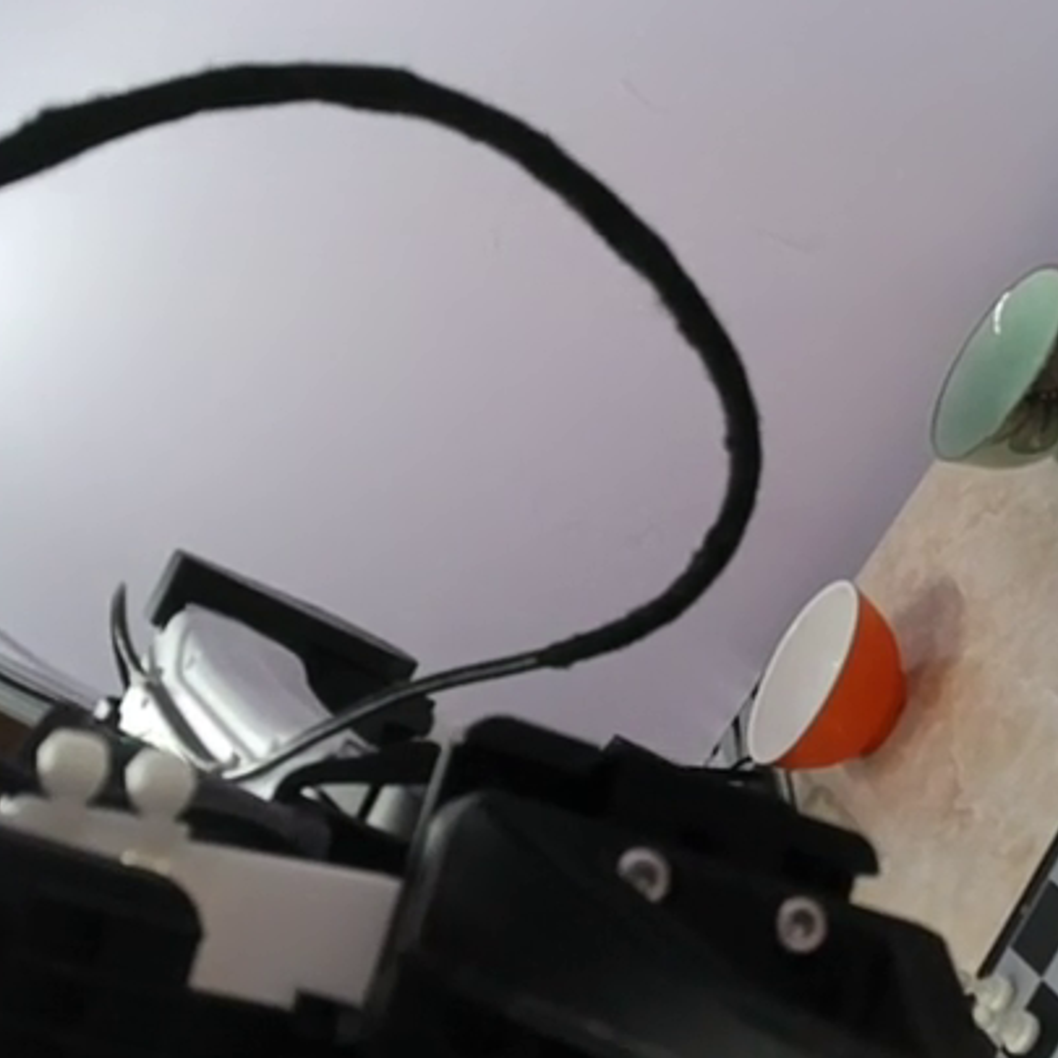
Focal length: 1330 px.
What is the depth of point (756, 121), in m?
0.844
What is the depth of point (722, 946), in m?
0.153
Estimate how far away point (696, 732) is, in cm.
102.4
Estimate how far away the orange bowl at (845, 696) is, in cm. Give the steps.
Real size ≈ 10.0 cm
Opposite edges: (794, 768), (874, 607)
Size in the image = sqrt((874 - 794)^2 + (768 - 607)^2) = 180 px
Distance = focal length * real size / size in the image = 1330 * 10.0 / 180 = 73.9 cm
